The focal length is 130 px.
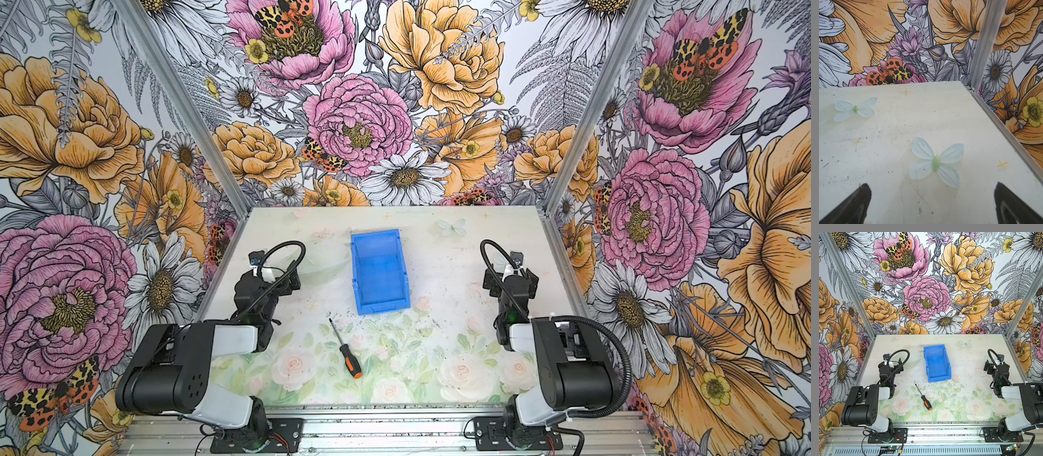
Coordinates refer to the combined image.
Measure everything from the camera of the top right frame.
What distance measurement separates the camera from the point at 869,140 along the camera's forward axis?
256 millimetres

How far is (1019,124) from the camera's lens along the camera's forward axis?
333 mm

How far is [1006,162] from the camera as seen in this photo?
0.235 meters

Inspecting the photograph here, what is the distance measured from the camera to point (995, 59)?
1.317 ft

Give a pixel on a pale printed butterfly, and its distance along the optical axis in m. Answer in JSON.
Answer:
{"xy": [935, 162], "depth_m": 0.227}

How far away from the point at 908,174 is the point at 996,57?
0.399 m

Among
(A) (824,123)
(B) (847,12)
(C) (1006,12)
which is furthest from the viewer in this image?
(C) (1006,12)

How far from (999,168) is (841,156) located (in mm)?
291

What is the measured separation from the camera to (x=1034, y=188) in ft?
0.661

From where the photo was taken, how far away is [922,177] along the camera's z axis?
0.205 metres

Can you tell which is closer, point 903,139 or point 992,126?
point 903,139

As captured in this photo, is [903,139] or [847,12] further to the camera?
[847,12]

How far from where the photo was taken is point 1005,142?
0.271 metres

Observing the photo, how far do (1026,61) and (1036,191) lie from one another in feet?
0.859

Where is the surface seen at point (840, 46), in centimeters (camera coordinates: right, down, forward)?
(-24.8, -16.6, 35.6)

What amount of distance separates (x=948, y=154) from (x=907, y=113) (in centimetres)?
14.4

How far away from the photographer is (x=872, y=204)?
0.174 m

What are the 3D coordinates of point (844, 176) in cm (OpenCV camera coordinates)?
(-14.1, 9.8, 20.0)
